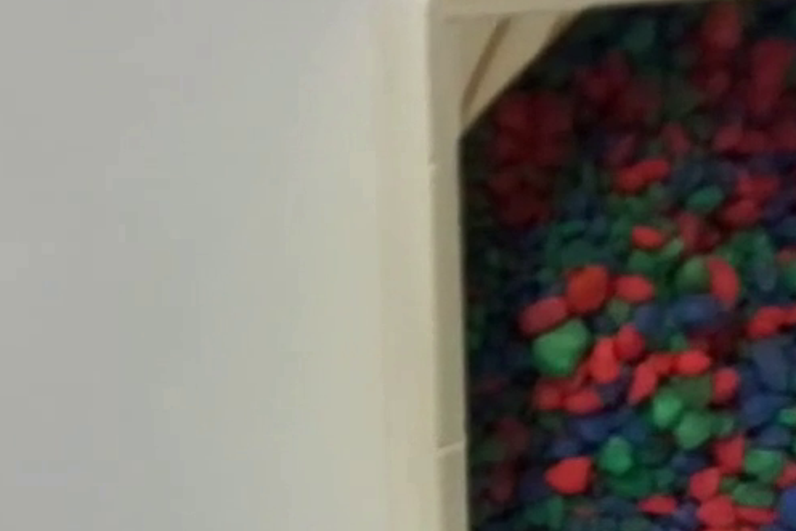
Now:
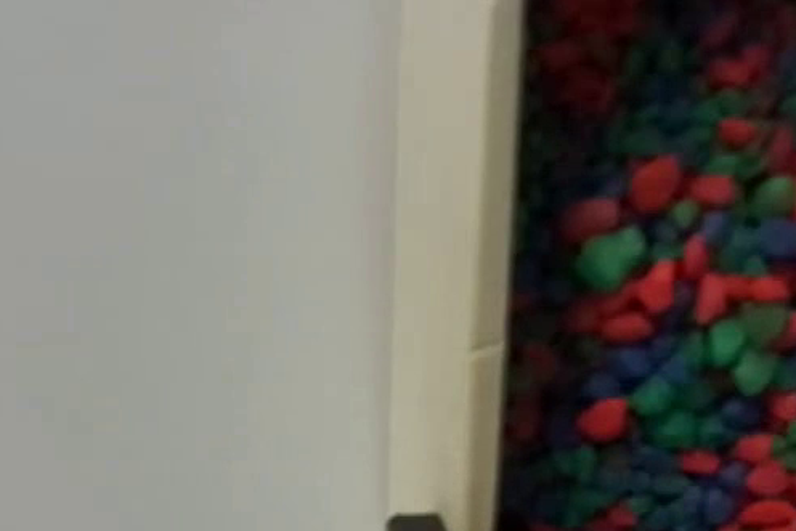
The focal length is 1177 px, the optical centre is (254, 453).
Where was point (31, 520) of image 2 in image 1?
[262, 455]
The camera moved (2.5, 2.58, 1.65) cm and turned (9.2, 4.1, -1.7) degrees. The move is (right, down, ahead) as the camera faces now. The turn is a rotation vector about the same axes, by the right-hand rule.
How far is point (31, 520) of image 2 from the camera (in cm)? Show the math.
Same point in image 1: (262, 455)
Lens distortion: small
Without the rotation = (262, 455) rotated by (-9.2, -4.1, 1.7) degrees = (174, 645)
Shift in x = 174 − 31 = 143 px
Pixels from centre = 174 − 254 = -80 px
Depth = (focal length × move right − pixels from centre × move ahead) ÷ shift = (1177 × 2.5 − (-80) × 1.65) ÷ 143 = (2942.5 − (-132)) ÷ 143 = 3074.5 ÷ 143 = 21.5 cm
